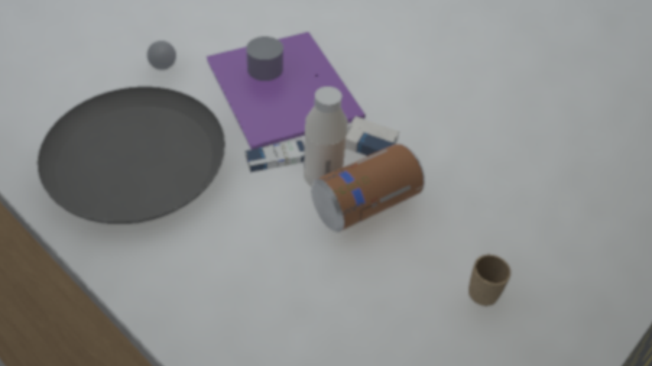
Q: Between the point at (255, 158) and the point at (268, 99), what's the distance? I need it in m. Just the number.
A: 0.118
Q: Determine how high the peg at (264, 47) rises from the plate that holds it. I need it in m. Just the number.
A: 0.039
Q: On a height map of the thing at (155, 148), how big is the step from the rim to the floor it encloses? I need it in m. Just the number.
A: 0.021
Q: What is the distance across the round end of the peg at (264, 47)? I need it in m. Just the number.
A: 0.052
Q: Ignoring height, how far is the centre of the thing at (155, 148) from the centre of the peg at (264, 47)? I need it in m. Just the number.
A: 0.240
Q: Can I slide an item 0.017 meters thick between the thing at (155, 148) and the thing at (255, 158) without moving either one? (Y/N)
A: Y
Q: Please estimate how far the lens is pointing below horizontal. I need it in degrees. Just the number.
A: 49
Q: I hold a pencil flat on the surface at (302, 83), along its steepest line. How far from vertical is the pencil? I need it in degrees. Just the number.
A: 90
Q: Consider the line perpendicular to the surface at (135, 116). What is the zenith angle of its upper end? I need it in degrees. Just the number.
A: 0
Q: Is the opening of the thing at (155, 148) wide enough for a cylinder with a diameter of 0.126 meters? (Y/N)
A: Y
